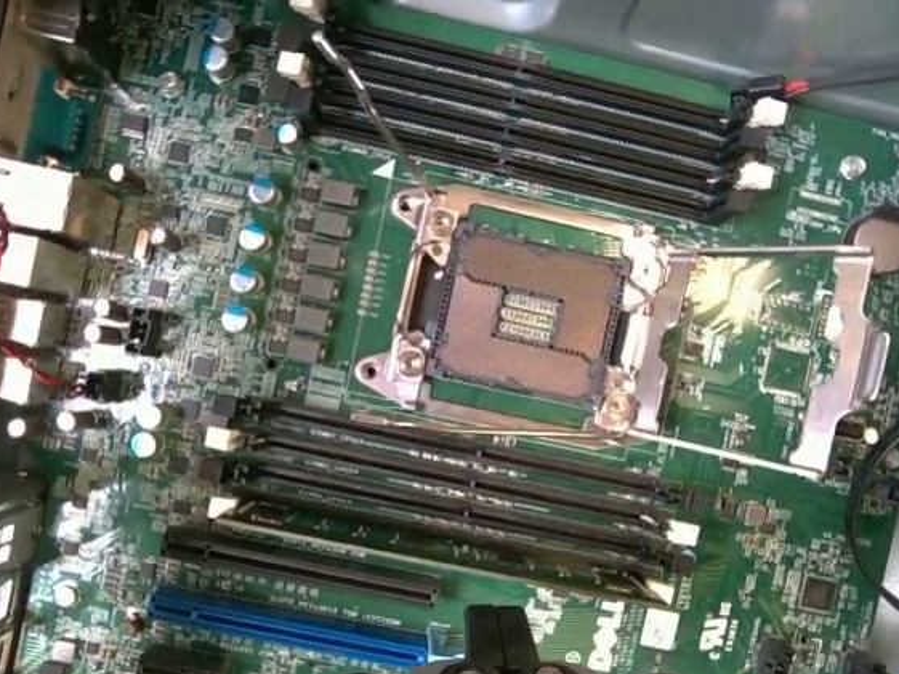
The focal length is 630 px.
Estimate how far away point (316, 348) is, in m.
0.202
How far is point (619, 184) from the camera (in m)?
0.209
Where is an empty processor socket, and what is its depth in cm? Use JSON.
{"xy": [520, 312], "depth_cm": 21.1}
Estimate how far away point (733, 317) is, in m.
0.215
